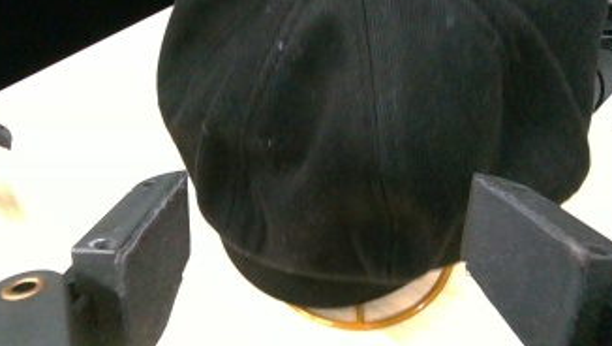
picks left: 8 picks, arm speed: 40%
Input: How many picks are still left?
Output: There are 8 picks left.
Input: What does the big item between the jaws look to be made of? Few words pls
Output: Fabric, maybe cotton
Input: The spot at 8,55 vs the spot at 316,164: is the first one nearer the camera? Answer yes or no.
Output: No
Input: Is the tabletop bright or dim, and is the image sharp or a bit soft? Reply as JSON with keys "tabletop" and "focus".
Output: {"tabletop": "bright", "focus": "a bit soft"}
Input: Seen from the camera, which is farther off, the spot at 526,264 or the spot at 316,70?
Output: The spot at 316,70
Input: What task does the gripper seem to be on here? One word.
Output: Grasping
